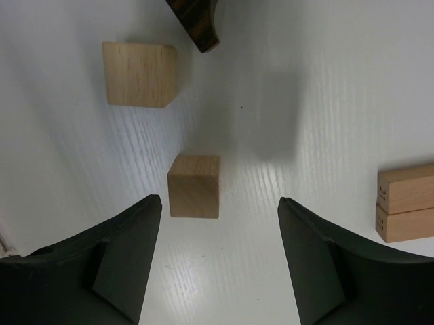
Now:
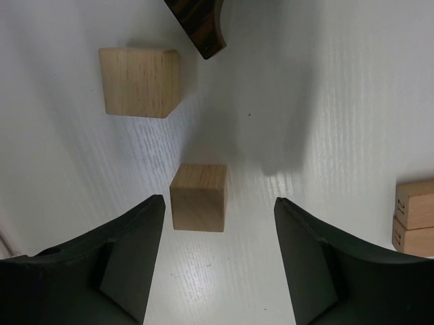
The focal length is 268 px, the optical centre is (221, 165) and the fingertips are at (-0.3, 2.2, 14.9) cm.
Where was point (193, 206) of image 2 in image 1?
[190, 193]
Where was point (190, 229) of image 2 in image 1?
[186, 216]
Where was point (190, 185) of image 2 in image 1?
[186, 173]
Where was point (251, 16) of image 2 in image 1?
[242, 15]
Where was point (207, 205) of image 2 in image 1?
[203, 192]
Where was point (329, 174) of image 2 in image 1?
[316, 163]
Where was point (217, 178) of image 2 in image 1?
[212, 166]
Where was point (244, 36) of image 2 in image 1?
[236, 34]
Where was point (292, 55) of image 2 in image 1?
[281, 53]
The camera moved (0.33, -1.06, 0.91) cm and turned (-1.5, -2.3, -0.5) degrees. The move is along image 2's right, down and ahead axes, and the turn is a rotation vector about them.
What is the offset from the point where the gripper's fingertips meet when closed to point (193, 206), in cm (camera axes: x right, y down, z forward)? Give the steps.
Same point in image 1: (190, 193)
Lens distortion: small
Without the rotation = (190, 193) rotated by (1.5, 2.3, 0.5) degrees = (201, 186)
Parallax in y = 186 - 206 = -20 px
Pixels from centre = 186 - 165 = 21 px
Depth = (focal length * move down - pixels from centre * move ahead) / parallax = (268 * (-1.06) - 21 * 0.91) / (-20) = (-284.08 - 19.11) / (-20) = -303.19 / (-20) = 15.2 cm
Right of the camera = (x - centre x) * depth / focal length = (193 - 221) * 15.2 / 268 = -1.6 cm
Down from the camera = (y - centre y) * depth / focal length = (206 - 165) * 15.2 / 268 = 2.3 cm
From the fingertips = (right, down, depth) - fingertips = (-1.6, 2.3, 15.2) - (-0.3, 2.2, 14.9) = (-1.3, 0.1, 0.3) cm
Is that point where the fingertips would close? yes
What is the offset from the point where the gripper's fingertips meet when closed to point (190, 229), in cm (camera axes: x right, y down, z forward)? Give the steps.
Same point in image 1: (186, 216)
Lens distortion: small
Without the rotation = (186, 216) rotated by (1.5, 2.3, 0.5) degrees = (197, 208)
Parallax in y = 208 - 229 = -21 px
Pixels from centre = 208 - 165 = 43 px
Depth = (focal length * move down - pixels from centre * move ahead) / parallax = (268 * (-1.06) - 43 * 0.91) / (-21) = (-284.08 - 39.13) / (-21) = -323.21 / (-21) = 15.4 cm
Right of the camera = (x - centre x) * depth / focal length = (190 - 221) * 15.4 / 268 = -1.8 cm
Down from the camera = (y - centre y) * depth / focal length = (229 - 165) * 15.4 / 268 = 3.7 cm
From the fingertips = (right, down, depth) - fingertips = (-1.8, 3.7, 15.4) - (-0.3, 2.2, 14.9) = (-1.5, 1.5, 0.5) cm
Is that point where the fingertips would close? maybe
